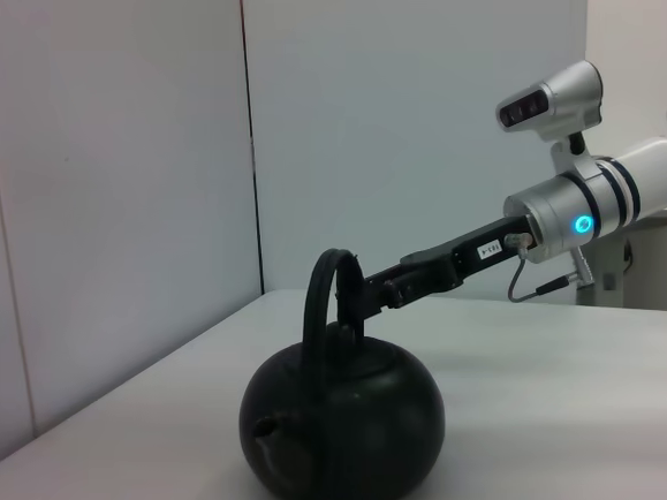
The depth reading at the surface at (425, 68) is 0.822 m.
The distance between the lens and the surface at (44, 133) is 0.579 m.
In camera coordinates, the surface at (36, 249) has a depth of 0.576 m.
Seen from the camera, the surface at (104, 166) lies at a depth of 0.648 m.
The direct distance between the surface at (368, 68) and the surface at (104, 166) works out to 0.348 m.
